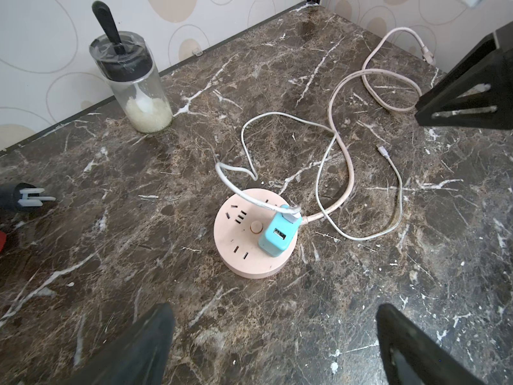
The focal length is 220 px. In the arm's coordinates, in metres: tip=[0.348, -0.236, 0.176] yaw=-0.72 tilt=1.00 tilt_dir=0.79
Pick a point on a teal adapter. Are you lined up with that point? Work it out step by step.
Teal adapter: pixel (276, 237)
Going straight down, the gripper lands at: (260, 321)
Gap right in the image ≈ 0.011 m
Gap up in the image ≈ 0.064 m
Image right, in the arm's axes = (cos(yaw), sin(yaw)) = (cos(-0.72), sin(-0.72)) = (0.752, -0.659)
Image up, in the arm's axes = (-sin(yaw), cos(yaw)) = (0.659, 0.752)
Move = gap right × image right + gap up × image up = 0.011 × (0.752, -0.659) + 0.064 × (0.659, 0.752) = (0.050, 0.041) m
Target = tip + move = (0.348, -0.236) + (0.050, 0.041) = (0.398, -0.195) m
Length of the move = √(0.050² + 0.041²) = 0.065 m
Lined up (within 0.02 m)? 0.065 ≥ 0.02, so no
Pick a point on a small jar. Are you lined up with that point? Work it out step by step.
Small jar: pixel (129, 70)
Going straight down, the gripper lands at: (260, 321)
Gap right in the image ≈ -0.169 m
Gap up in the image ≈ 0.248 m
Image right, in the arm's axes = (cos(yaw), sin(yaw)) = (cos(-0.72), sin(-0.72)) = (0.752, -0.659)
Image up, in the arm's axes = (-sin(yaw), cos(yaw)) = (0.659, 0.752)
Move = gap right × image right + gap up × image up = -0.169 × (0.752, -0.659) + 0.248 × (0.659, 0.752) = (0.036, 0.298) m
Target = tip + move = (0.348, -0.236) + (0.036, 0.298) = (0.384, 0.062) m
Length of the move = √(0.036² + 0.298²) = 0.300 m
Lined up (within 0.02 m)? 0.300 ≥ 0.02, so no
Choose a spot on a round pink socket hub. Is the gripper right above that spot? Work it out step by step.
Round pink socket hub: pixel (242, 219)
Going straight down, the gripper lands at: (260, 321)
Gap right in the image ≈ -0.025 m
Gap up in the image ≈ 0.100 m
Image right, in the arm's axes = (cos(yaw), sin(yaw)) = (cos(-0.72), sin(-0.72)) = (0.752, -0.659)
Image up, in the arm's axes = (-sin(yaw), cos(yaw)) = (0.659, 0.752)
Move = gap right × image right + gap up × image up = -0.025 × (0.752, -0.659) + 0.100 × (0.659, 0.752) = (0.047, 0.092) m
Target = tip + move = (0.348, -0.236) + (0.047, 0.092) = (0.395, -0.144) m
Length of the move = √(0.047² + 0.092²) = 0.103 m
Lined up (within 0.02 m)? 0.103 ≥ 0.02, so no
